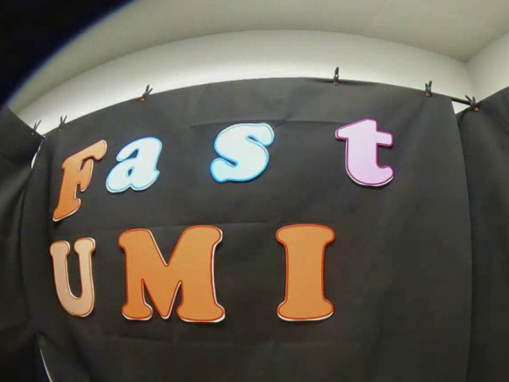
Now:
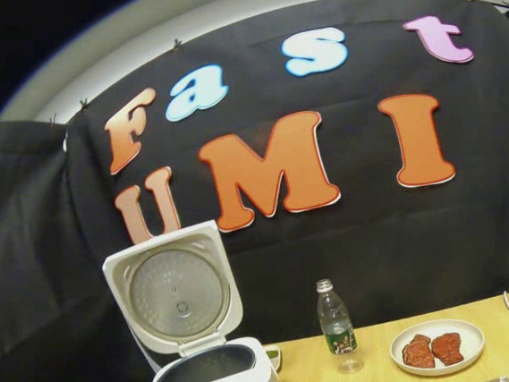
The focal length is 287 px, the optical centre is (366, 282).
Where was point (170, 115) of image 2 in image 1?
[109, 183]
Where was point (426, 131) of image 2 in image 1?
[314, 267]
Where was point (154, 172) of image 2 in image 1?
[82, 238]
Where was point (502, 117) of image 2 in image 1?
[395, 253]
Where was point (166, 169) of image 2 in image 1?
[91, 241]
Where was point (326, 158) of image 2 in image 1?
[217, 279]
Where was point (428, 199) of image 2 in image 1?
[302, 332]
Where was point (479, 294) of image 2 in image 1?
out of view
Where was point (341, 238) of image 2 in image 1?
[219, 350]
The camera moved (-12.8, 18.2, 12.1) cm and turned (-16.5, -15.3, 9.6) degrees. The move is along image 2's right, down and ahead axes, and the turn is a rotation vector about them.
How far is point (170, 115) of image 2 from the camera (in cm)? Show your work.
Match in image 1: (109, 183)
Lens distortion: too large to triangulate
Estimated depth ≈ 61.1 cm
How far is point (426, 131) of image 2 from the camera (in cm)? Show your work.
Match in image 1: (314, 267)
Lens distortion: too large to triangulate
Estimated depth ≈ 67.7 cm
